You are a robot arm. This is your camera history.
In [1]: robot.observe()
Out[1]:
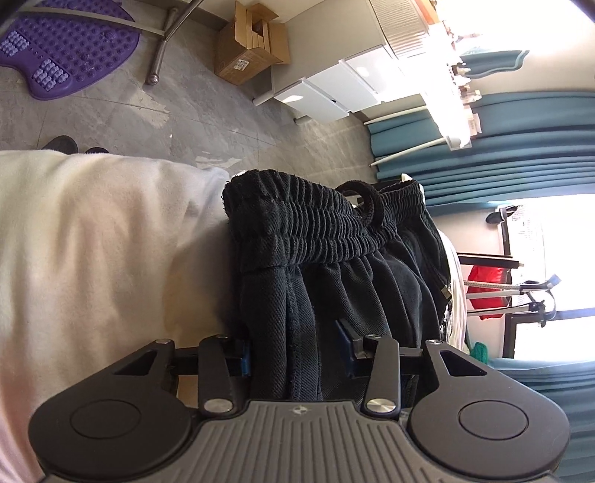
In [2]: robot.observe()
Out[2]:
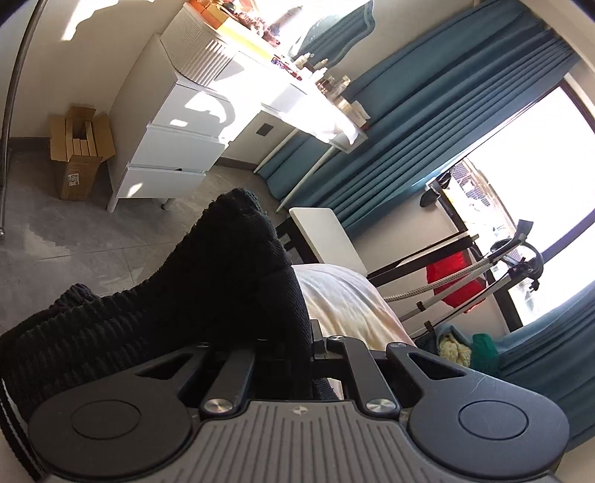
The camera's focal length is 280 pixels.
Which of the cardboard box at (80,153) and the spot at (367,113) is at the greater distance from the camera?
the spot at (367,113)
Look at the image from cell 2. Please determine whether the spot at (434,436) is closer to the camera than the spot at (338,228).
yes
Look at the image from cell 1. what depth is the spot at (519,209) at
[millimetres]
1604mm
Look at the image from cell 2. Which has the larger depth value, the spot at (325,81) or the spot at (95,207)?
the spot at (325,81)
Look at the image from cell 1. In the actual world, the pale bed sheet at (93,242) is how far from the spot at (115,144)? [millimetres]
760mm
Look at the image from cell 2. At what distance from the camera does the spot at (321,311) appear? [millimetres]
447mm
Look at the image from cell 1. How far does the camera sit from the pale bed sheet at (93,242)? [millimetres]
109mm
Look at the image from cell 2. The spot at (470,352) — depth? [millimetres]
1265mm
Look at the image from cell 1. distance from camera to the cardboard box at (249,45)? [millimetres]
799mm
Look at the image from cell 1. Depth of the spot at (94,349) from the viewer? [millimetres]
95mm
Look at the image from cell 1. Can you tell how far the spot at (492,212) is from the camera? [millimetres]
1594mm
